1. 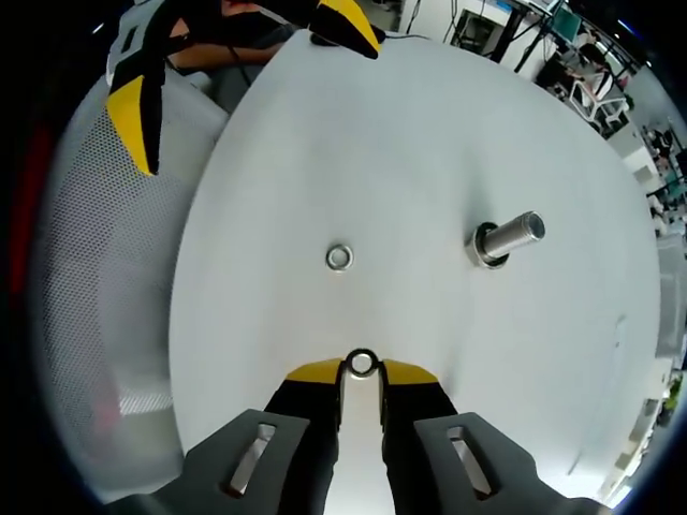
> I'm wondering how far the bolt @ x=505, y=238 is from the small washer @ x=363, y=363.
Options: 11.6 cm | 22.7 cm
11.6 cm
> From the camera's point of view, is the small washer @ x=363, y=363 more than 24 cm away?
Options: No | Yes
No
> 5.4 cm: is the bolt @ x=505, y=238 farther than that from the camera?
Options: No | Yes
Yes
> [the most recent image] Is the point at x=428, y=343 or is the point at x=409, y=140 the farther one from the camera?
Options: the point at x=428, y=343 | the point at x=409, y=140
the point at x=409, y=140
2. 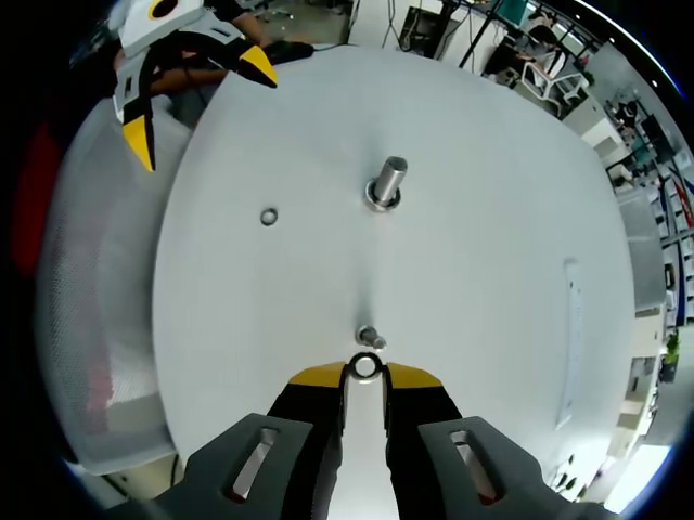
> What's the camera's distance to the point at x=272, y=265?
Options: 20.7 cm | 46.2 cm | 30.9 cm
20.7 cm
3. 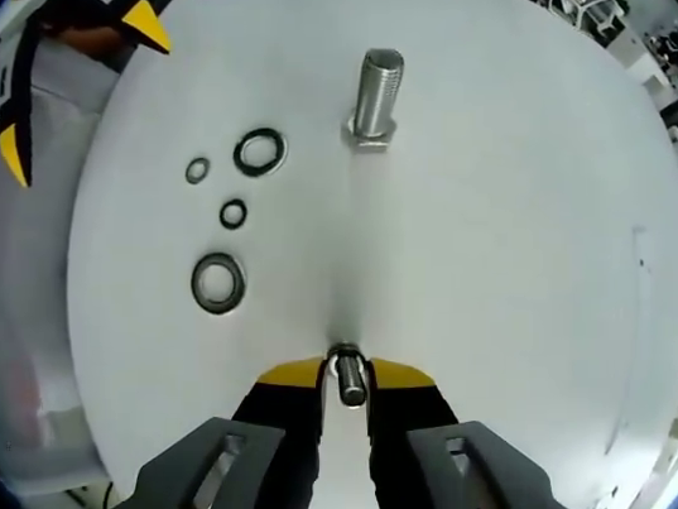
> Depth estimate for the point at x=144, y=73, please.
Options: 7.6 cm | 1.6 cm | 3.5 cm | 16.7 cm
16.7 cm
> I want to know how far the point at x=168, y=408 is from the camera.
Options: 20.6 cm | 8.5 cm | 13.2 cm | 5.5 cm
13.2 cm
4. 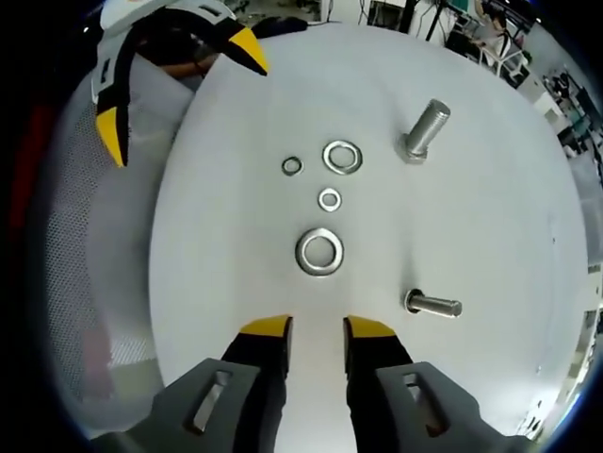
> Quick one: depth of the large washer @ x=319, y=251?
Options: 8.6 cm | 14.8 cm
14.8 cm
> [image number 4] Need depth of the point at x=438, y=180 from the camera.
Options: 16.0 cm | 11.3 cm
16.0 cm
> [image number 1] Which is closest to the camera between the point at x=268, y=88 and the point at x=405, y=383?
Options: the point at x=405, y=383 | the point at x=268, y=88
the point at x=405, y=383
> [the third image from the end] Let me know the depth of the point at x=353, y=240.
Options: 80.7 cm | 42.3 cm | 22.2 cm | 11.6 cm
22.2 cm
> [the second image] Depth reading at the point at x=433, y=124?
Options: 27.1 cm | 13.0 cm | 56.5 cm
27.1 cm
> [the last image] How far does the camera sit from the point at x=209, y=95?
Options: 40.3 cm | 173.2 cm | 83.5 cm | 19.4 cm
19.4 cm
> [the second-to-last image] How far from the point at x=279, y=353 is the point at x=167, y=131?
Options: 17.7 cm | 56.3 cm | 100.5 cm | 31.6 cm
17.7 cm
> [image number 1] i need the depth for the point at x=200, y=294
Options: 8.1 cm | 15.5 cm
15.5 cm
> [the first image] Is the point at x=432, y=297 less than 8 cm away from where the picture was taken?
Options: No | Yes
No
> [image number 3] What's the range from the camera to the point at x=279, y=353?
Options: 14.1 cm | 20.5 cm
14.1 cm
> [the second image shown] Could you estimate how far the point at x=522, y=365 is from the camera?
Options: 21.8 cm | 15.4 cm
21.8 cm
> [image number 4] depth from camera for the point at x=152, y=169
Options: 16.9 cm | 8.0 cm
16.9 cm
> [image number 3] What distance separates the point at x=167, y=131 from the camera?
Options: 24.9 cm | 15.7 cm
15.7 cm
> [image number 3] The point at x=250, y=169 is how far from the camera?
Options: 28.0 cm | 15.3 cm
15.3 cm
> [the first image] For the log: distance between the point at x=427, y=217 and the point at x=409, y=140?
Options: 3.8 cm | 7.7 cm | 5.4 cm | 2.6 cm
7.7 cm
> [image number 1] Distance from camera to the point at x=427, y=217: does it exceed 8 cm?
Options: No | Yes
Yes
